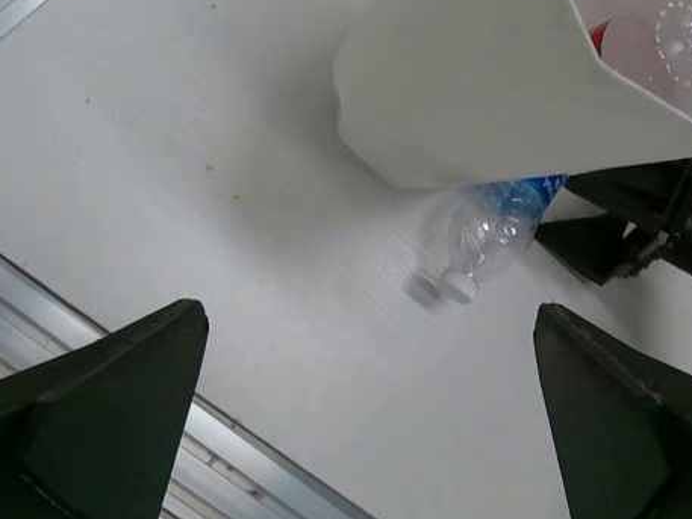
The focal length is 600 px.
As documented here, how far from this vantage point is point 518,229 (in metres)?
0.526

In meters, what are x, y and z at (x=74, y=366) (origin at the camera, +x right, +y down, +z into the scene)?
(-0.045, 0.018, 0.101)

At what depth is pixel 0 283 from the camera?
400 millimetres

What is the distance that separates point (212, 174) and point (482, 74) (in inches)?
9.39

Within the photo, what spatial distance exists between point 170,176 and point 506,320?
1.005 ft

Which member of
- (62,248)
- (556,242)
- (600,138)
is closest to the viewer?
(600,138)

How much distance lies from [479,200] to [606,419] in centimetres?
43.6

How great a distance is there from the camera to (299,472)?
45.4cm

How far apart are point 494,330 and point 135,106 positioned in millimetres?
342

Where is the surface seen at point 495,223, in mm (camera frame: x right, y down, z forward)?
(135, -33, 526)

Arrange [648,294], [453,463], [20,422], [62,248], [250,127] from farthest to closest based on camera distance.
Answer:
[648,294], [453,463], [250,127], [62,248], [20,422]

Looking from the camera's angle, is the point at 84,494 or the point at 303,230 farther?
the point at 303,230

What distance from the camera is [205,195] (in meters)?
0.444

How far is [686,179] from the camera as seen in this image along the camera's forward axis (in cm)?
44.6

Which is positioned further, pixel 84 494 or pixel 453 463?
pixel 453 463

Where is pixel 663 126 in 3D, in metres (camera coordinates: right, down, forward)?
(0.133, -0.056, 0.237)

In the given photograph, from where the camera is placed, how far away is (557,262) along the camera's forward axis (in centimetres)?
55.0

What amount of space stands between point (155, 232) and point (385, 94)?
190 mm

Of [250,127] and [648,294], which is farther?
[648,294]

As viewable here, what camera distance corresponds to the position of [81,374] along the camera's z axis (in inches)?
3.85

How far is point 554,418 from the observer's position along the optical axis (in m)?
0.129

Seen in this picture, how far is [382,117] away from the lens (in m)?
0.393

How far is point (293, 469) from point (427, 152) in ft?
0.841
